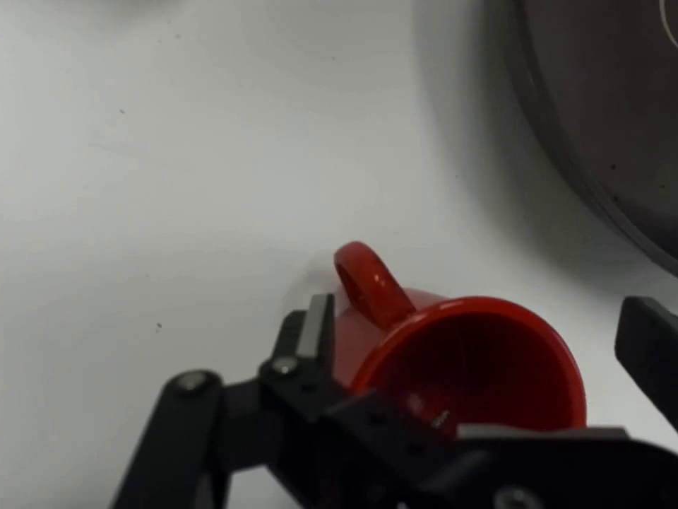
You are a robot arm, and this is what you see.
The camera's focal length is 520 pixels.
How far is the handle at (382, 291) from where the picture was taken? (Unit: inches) About 6.8 inches
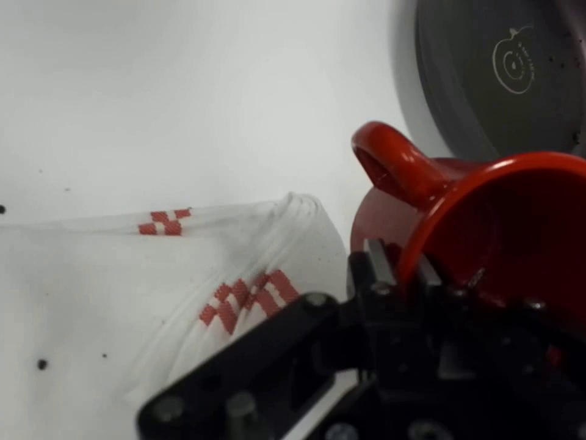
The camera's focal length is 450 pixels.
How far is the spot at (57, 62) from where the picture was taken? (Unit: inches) About 10.4 inches
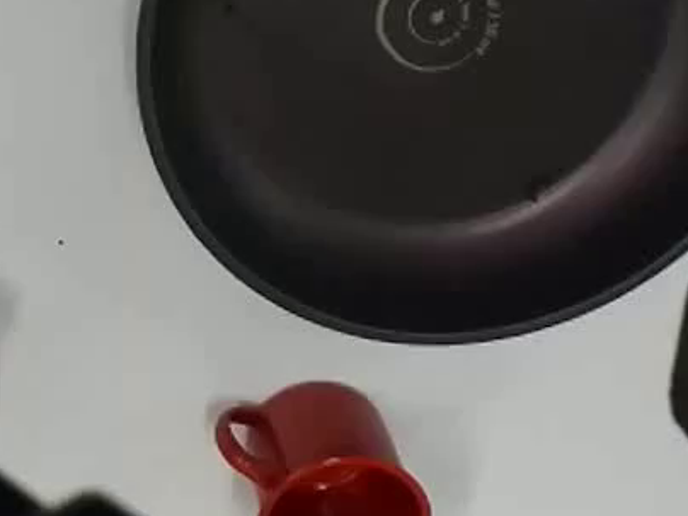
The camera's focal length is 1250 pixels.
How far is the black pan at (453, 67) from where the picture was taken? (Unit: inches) About 25.6 inches
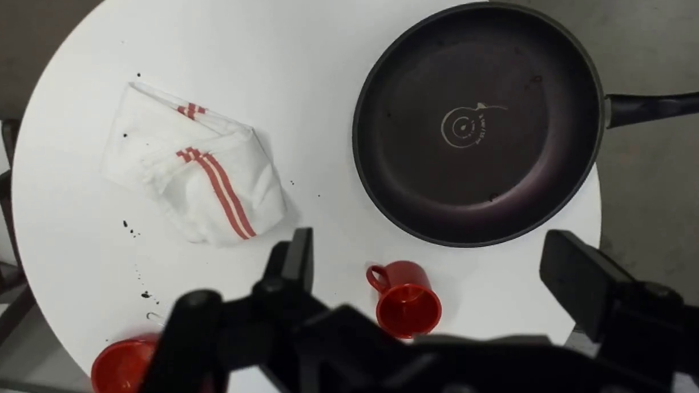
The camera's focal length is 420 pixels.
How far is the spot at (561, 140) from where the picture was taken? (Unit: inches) About 22.5 inches
